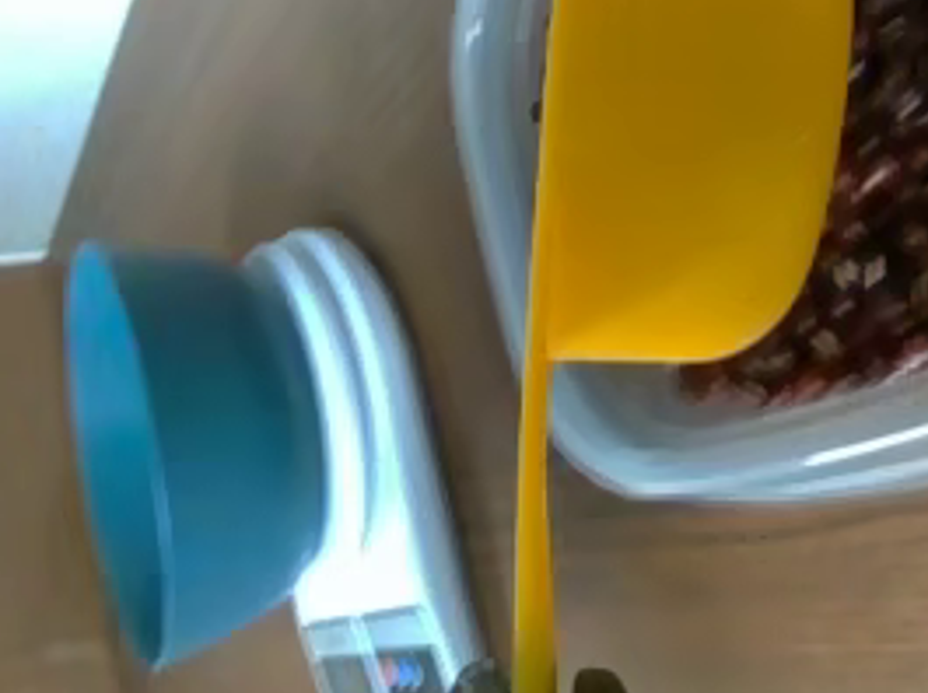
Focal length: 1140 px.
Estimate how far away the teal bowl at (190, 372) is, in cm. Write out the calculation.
Real size ≈ 13.9 cm
Opposite edges: (168, 257), (230, 630)
Size in the image = √((230 − 168)² + (630 − 257)²) = 378 px
Depth = focal length × real size / size in the image = 1140 × 13.9 / 378 = 41.9 cm
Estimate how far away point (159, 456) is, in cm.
37.4
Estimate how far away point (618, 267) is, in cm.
12.0
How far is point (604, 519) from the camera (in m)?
0.34
